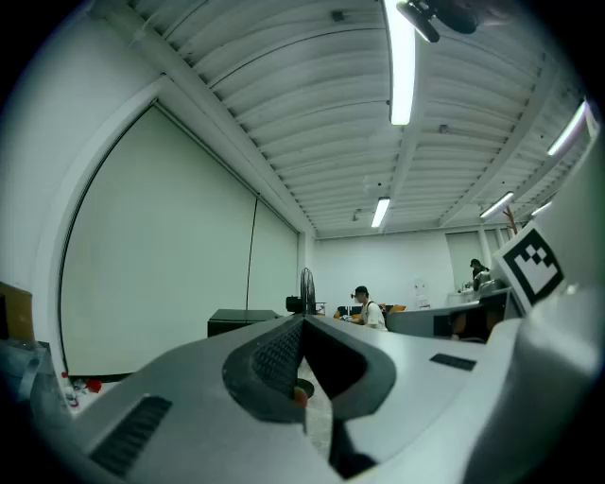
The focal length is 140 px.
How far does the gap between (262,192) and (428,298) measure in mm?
4731

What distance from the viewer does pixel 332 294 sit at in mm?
3905

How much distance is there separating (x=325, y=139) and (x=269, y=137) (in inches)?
28.37

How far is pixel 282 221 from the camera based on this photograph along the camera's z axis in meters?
2.975

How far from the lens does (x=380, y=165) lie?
189.4cm

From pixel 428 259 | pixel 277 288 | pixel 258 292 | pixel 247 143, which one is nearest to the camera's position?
pixel 247 143

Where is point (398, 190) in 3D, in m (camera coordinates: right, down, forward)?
(1.669, -0.917, 2.095)

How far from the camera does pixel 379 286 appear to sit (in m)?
3.554

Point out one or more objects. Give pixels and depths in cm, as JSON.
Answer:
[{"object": "fridge", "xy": [240, 322], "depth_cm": 61.3}]

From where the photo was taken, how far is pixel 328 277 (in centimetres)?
408.4

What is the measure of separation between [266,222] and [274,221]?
1.020ft

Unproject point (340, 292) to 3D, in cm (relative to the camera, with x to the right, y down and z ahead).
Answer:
(111.9, 138.9, 385.1)

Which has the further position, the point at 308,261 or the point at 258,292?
the point at 308,261

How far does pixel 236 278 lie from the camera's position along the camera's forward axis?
5.304ft

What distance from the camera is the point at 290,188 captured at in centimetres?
257.8

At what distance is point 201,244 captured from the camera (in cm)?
122.3

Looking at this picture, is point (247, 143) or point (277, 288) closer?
point (247, 143)

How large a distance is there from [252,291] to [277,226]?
4.455 ft
